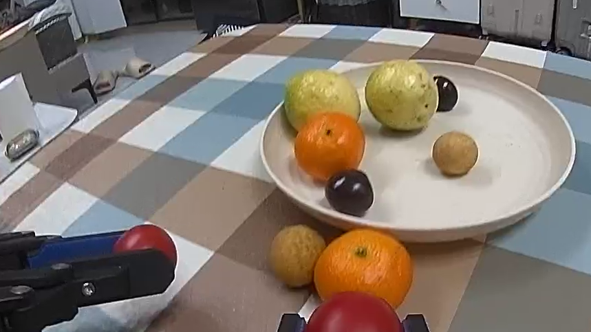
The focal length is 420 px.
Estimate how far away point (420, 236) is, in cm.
20.5
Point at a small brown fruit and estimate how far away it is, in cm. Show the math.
Pixel: (295, 249)
Edge pixels: (283, 283), (305, 226)
Span in the image = √((305 - 283)² + (283 - 226)²) = 61 px
True span ≈ 3.1 cm
Distance = focal length × true span / span in the image = 420 × 3.1 / 61 = 21.3 cm
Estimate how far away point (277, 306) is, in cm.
20.8
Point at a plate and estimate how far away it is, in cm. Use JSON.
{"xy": [524, 137], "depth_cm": 28.6}
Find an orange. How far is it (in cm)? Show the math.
Pixel: (367, 262)
Edge pixels: (317, 261), (412, 272)
Span in the image = √((412 - 317)² + (272 - 261)²) = 96 px
True span ≈ 4.2 cm
Distance = focal length × true span / span in the image = 420 × 4.2 / 96 = 18.4 cm
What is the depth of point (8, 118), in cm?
58.5
